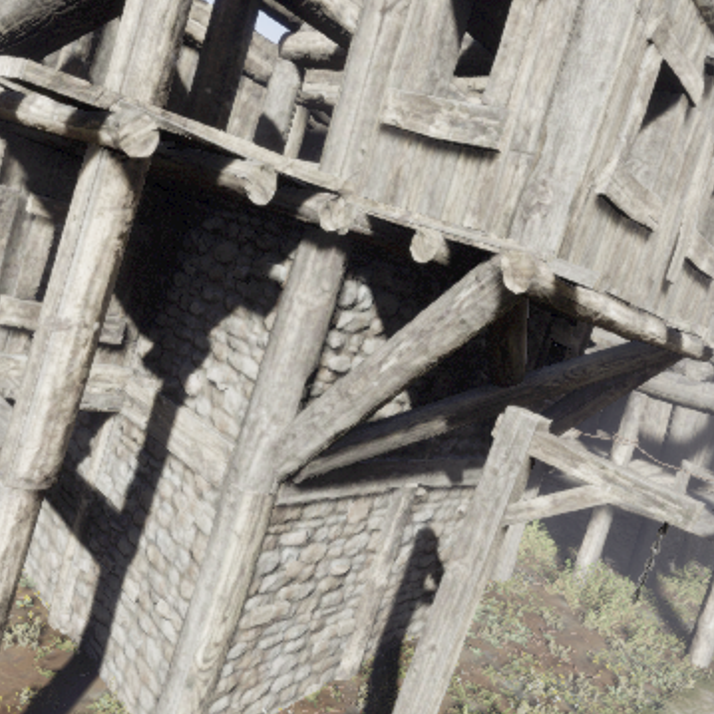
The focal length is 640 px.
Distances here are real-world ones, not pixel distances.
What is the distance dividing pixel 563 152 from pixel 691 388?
927 centimetres

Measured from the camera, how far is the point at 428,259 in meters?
5.33

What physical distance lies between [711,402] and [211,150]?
35.2 ft

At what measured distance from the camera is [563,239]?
16.4 ft

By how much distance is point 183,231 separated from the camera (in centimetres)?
767

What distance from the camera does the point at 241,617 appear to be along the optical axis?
6.82 metres

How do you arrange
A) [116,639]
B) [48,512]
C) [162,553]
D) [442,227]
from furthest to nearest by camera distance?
1. [48,512]
2. [116,639]
3. [162,553]
4. [442,227]

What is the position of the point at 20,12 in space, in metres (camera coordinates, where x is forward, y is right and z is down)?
(5.50, -2.86, -2.94)

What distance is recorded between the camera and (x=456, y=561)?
5.26 m

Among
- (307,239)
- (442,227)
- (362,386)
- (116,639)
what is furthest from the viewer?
(116,639)

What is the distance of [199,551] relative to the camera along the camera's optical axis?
671 cm

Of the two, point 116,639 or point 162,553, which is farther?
point 116,639

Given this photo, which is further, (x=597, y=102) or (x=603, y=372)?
(x=603, y=372)

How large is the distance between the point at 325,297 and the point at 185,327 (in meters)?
2.07

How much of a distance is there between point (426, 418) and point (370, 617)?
10.8 feet

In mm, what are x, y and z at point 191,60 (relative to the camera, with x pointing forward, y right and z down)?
(12020, -3083, -5568)

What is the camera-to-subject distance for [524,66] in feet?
16.5

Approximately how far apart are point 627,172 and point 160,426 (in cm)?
550

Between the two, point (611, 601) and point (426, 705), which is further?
point (611, 601)

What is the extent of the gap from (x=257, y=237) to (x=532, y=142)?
3.06 metres

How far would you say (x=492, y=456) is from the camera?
5139 mm

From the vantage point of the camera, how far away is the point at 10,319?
266 inches

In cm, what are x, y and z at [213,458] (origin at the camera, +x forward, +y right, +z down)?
(667, -148, 106)
